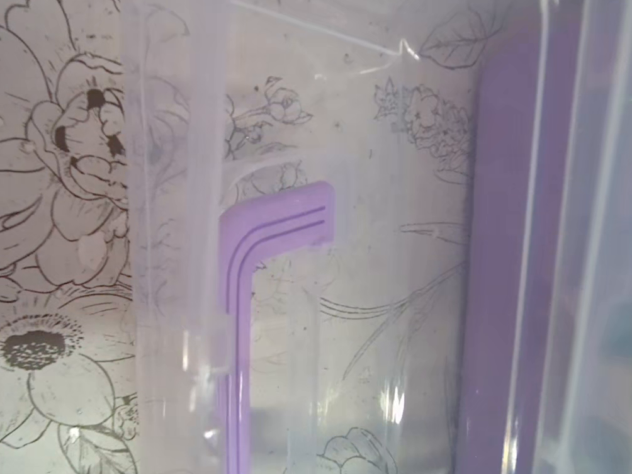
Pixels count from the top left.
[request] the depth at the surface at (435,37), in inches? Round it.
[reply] 9 in
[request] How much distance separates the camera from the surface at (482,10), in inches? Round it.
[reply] 9 in
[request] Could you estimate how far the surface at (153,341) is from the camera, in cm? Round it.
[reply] 16 cm
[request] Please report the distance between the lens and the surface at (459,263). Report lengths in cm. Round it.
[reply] 24 cm
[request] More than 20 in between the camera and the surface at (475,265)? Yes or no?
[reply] no
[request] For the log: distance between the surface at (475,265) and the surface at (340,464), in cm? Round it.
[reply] 12 cm
